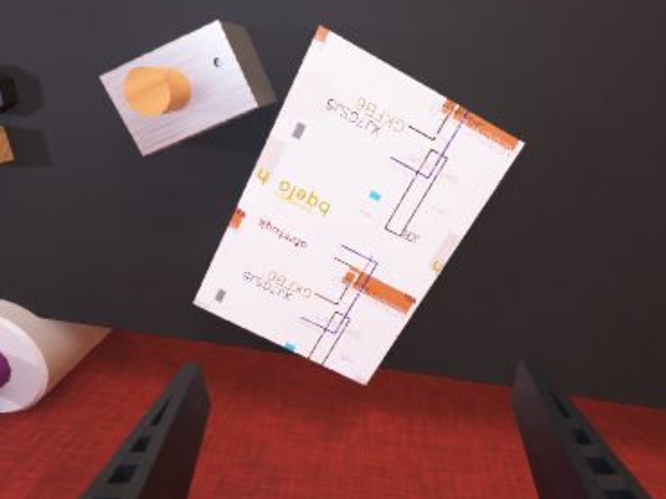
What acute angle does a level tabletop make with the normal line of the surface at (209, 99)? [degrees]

90

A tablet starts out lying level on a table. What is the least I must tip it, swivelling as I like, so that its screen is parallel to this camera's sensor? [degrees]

22

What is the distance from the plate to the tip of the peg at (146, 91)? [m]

0.025

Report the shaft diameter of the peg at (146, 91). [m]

0.022

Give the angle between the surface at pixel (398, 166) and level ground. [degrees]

0

